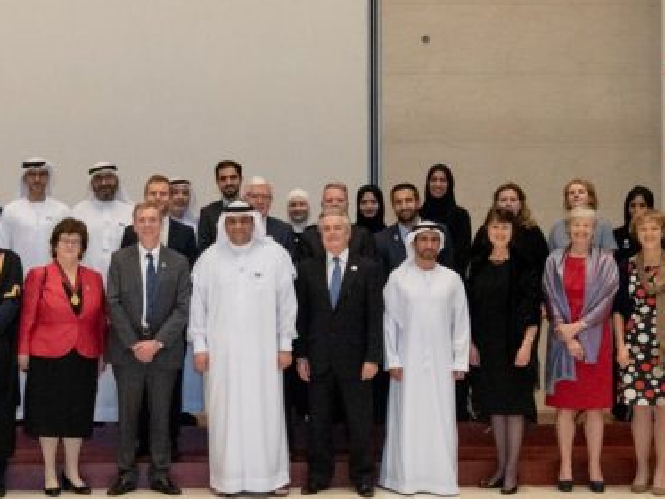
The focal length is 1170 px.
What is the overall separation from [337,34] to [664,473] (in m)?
3.82

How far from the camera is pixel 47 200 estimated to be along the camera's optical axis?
21.2 feet

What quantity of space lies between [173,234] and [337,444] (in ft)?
4.81

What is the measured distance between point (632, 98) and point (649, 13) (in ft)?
2.18

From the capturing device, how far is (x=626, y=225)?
23.0 feet

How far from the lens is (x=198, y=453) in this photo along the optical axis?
620 cm

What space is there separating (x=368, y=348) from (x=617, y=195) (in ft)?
12.7

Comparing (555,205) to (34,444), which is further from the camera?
(555,205)

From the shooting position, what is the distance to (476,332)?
240 inches

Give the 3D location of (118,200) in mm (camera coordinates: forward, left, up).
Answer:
(6562, 1214, 282)

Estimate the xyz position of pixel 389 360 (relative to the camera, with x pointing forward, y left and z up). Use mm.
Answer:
(5908, -277, -557)

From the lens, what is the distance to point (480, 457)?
6.41 metres

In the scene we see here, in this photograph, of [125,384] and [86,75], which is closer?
[125,384]

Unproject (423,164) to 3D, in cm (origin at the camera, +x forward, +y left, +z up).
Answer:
(888, -66, 62)

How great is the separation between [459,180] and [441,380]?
326 cm

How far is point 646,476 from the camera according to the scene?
6.19m

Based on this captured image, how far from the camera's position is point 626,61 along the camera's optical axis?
9.22m

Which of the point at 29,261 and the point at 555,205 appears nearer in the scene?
the point at 29,261

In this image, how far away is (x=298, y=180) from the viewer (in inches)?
325

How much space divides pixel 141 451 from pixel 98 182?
149 centimetres

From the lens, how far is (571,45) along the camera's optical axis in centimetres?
914
